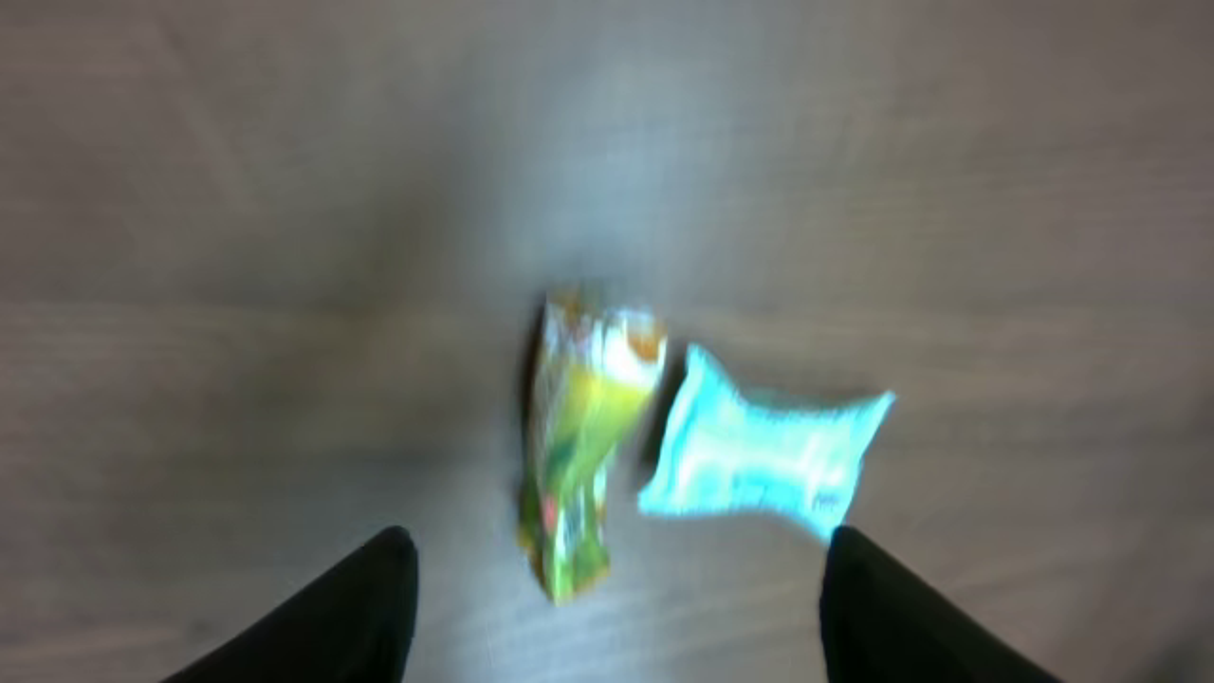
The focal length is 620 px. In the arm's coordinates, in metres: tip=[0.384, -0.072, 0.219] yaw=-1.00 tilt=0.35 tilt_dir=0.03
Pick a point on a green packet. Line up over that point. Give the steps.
Green packet: at (600, 353)
Going straight down, the gripper lands at: (527, 339)
Error right in the image ≈ 0.029 m
Error up in the image ≈ 0.002 m
Image right, in the arm's axes = (cos(yaw), sin(yaw)) = (cos(-1.00), sin(-1.00)) = (0.540, -0.841)
Image up, in the arm's axes = (-sin(yaw), cos(yaw)) = (0.841, 0.540)
Move = error right · image right + error up · image up = 0.029 · (0.540, -0.841) + 0.002 · (0.841, 0.540) = (0.017, -0.023) m
New position = tip + move = (0.384, -0.072) + (0.017, -0.023) = (0.401, -0.095) m
Distance to move = √(0.017² + (-0.023)²) = 0.029 m
Lined up to begin with (within 0.02 m)? 0.029 ≥ 0.02, so no
